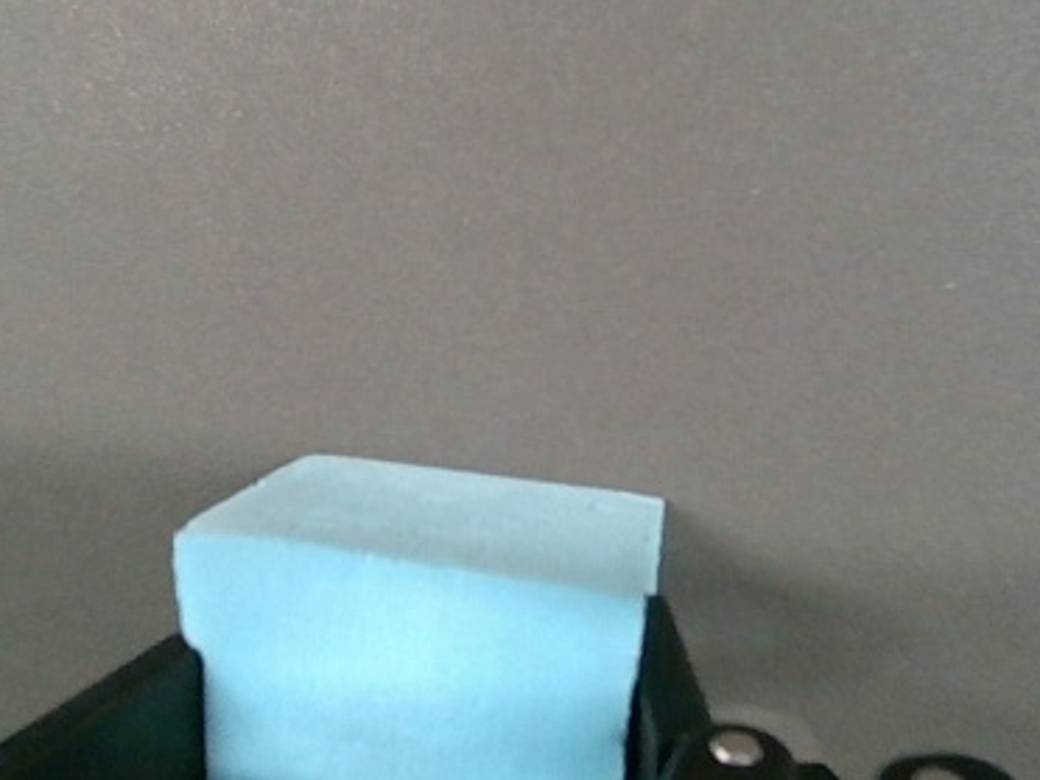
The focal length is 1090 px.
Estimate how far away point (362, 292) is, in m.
0.191
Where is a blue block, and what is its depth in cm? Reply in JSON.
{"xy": [412, 633], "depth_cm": 13.9}
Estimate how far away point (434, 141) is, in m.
0.189
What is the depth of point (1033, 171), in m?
0.174
